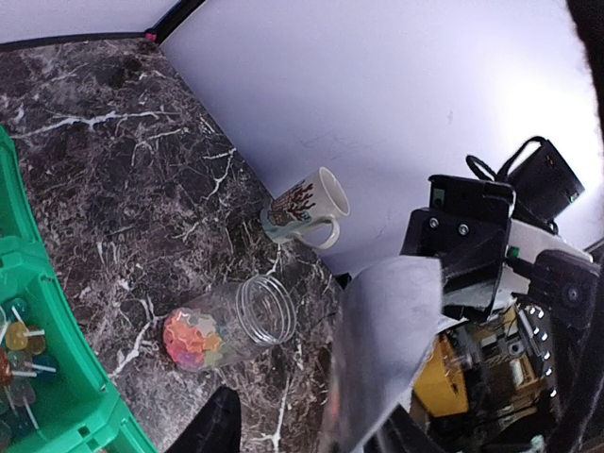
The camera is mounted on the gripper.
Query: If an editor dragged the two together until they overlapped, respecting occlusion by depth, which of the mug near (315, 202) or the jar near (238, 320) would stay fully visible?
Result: the jar
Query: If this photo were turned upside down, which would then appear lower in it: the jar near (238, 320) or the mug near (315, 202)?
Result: the mug
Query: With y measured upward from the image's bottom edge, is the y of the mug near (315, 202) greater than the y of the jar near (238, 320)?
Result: yes
